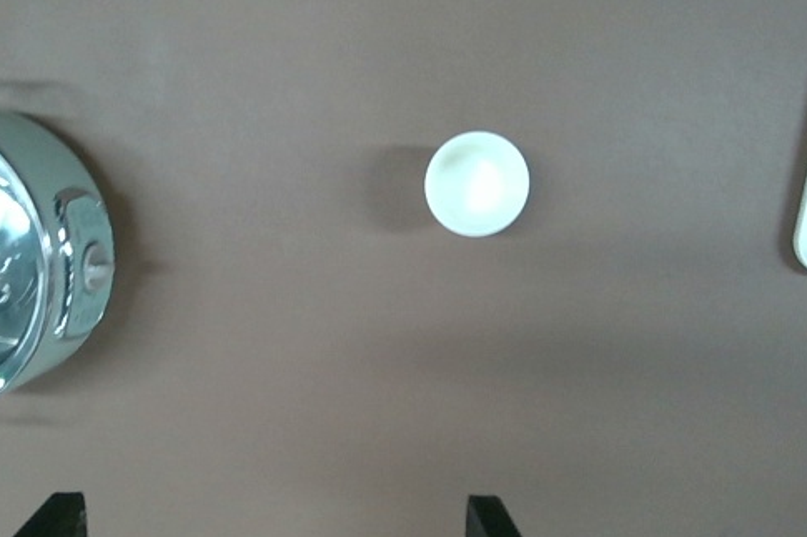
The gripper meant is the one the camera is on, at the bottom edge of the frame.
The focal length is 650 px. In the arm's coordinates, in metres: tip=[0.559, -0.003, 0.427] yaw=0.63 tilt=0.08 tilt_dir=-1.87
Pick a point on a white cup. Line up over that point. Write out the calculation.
White cup: pixel (480, 172)
Spot straight below the gripper: (336, 290)
Gap right in the image ~ 0.114 m
Gap up in the image ~ 0.102 m
Image right, in the arm's axes = (cos(yaw), sin(yaw)) = (cos(0.63), sin(0.63)) = (0.808, 0.589)
Image up, in the arm's axes = (-sin(yaw), cos(yaw)) = (-0.589, 0.808)
Move = gap right * image right + gap up * image up = 0.114 * (0.808, 0.589) + 0.102 * (-0.589, 0.808) = (0.032, 0.150) m
New position = tip + move = (0.559, -0.003) + (0.032, 0.150) = (0.591, 0.147) m
Length of the move = sqrt(0.032**2 + 0.150**2) = 0.153 m
Lined up already (within 0.02 m)? 0.153 >= 0.02, so no
